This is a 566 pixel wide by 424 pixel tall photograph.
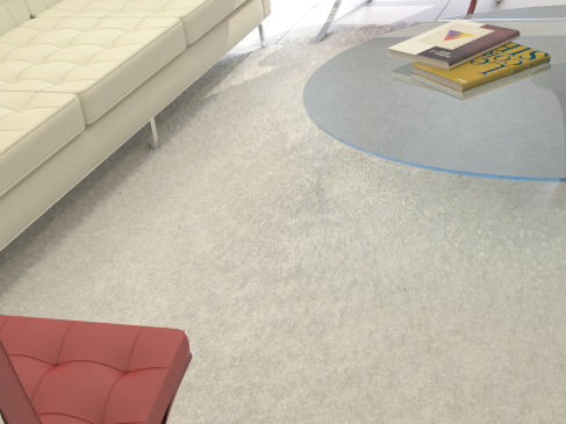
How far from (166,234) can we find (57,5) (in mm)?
1558

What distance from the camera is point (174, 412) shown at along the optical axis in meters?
2.51

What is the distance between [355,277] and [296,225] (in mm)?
354

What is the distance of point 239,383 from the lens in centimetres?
259

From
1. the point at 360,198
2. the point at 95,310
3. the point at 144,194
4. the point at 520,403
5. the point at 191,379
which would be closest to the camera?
the point at 520,403

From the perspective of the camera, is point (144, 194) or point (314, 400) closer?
point (314, 400)

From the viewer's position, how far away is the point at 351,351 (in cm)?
266

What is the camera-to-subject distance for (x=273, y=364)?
264 cm

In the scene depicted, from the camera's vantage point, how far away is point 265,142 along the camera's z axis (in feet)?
12.7

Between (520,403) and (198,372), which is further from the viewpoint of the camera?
(198,372)

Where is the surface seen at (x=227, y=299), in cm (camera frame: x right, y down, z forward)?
(-16, 25, 294)

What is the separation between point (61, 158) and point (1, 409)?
6.29 feet

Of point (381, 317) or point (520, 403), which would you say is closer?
point (520, 403)

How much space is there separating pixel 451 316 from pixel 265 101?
68.4 inches

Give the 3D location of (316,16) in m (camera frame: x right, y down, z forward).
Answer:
(0.17, -0.99, 5.22)

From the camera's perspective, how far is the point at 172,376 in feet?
6.68

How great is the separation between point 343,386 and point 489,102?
93 cm

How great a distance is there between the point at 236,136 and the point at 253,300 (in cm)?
118

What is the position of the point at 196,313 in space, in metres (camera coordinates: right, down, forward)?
(-0.24, 0.28, 2.90)

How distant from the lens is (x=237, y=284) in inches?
118

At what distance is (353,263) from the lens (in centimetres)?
303

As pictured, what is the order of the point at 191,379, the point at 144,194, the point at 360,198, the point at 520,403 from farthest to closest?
the point at 144,194
the point at 360,198
the point at 191,379
the point at 520,403

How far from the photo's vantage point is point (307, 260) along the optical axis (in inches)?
121
